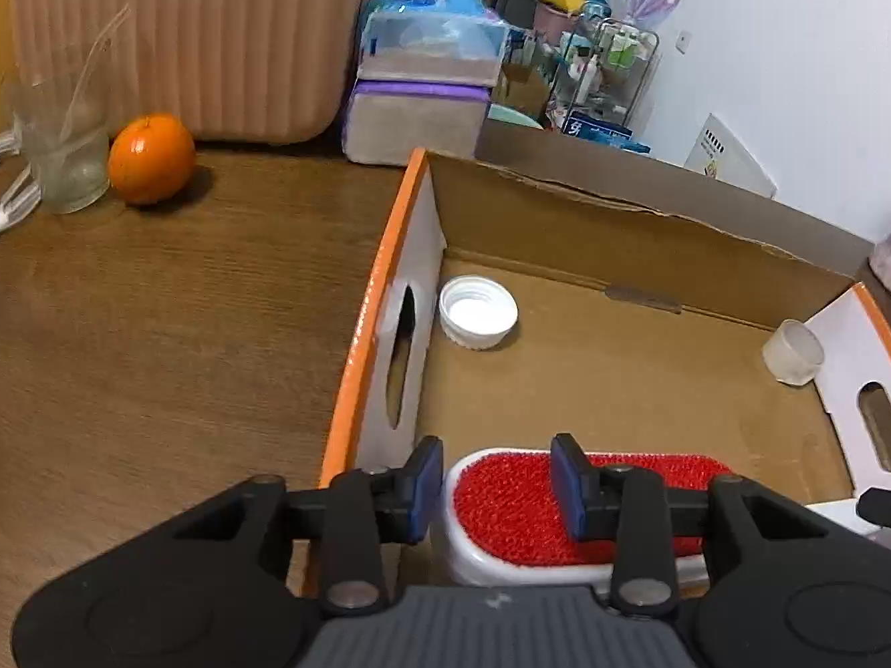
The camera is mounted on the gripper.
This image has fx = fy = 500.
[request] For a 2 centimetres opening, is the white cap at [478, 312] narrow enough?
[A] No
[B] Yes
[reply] A
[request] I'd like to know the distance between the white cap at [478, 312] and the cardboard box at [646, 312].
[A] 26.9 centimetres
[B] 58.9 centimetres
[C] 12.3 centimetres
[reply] C
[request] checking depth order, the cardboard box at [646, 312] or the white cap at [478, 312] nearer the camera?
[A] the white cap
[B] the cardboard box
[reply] A
